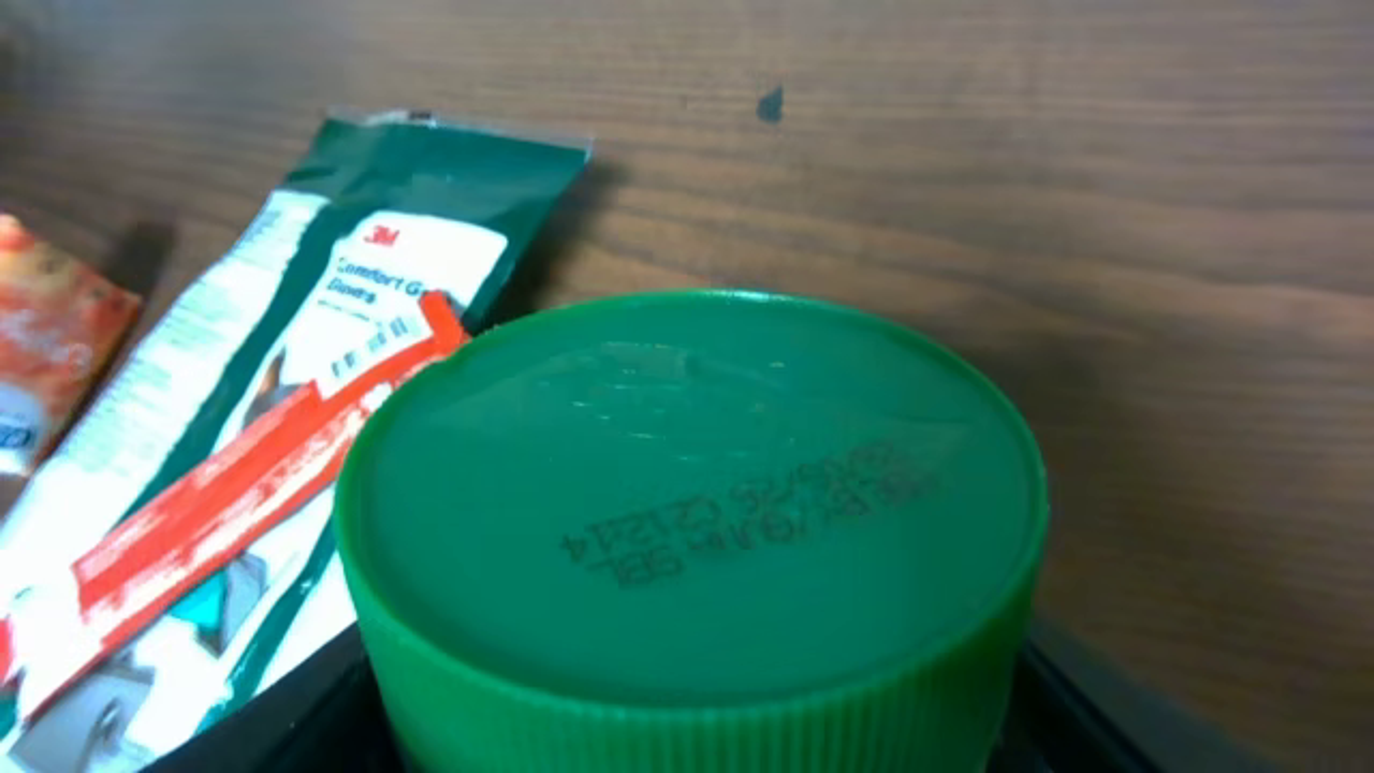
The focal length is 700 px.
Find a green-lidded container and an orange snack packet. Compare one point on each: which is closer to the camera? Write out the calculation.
Green-lidded container: at (694, 507), depth ≈ 6.5 cm
Orange snack packet: at (69, 312), depth ≈ 23.9 cm
Comparison: 6.5 < 23.9
Closer to the camera: green-lidded container
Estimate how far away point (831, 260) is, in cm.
21.6
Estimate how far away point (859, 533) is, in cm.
6.2
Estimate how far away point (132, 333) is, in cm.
25.9
